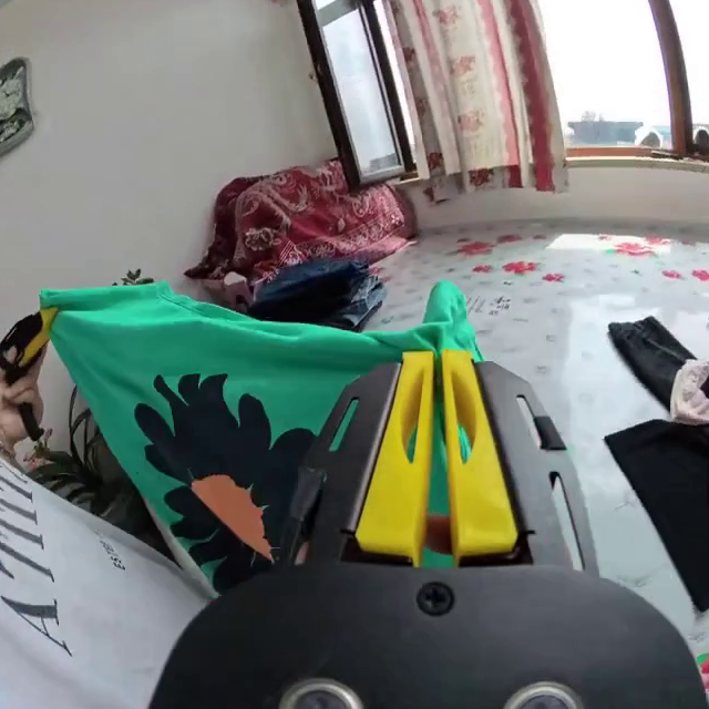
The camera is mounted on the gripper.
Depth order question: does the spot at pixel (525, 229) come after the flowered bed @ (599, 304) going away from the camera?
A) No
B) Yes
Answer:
B
